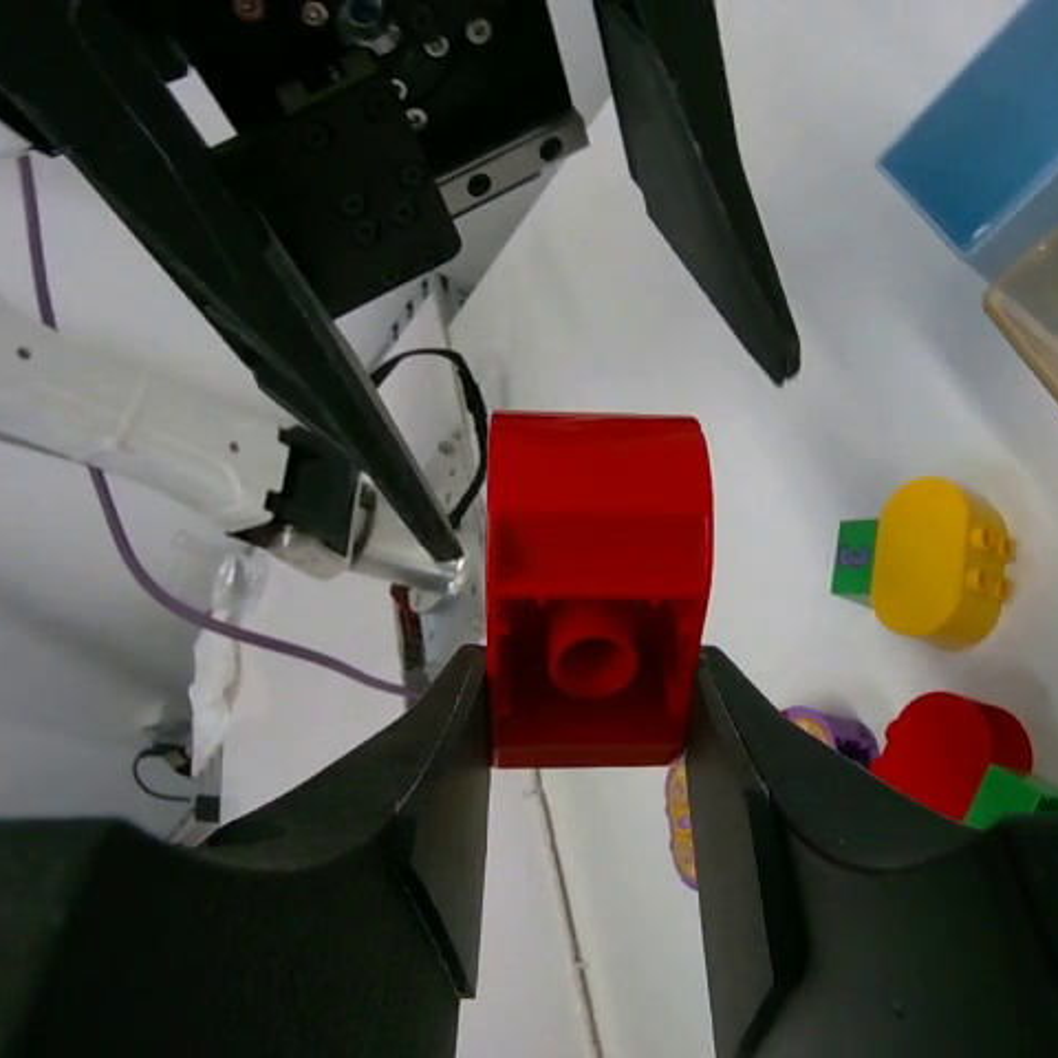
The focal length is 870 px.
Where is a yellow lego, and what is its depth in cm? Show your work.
Position in the image: (942, 585)
Opposite edges: (933, 645), (954, 483)
Span in the image = sqrt((954 - 933)^2 + (645 - 483)^2) = 163 px
Physical span: about 6.2 cm
Depth = focal length * physical span / span in the image = 870 * 6.2 / 163 = 33.1 cm
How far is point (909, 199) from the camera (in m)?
0.326
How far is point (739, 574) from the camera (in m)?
0.443
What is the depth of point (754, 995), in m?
0.085
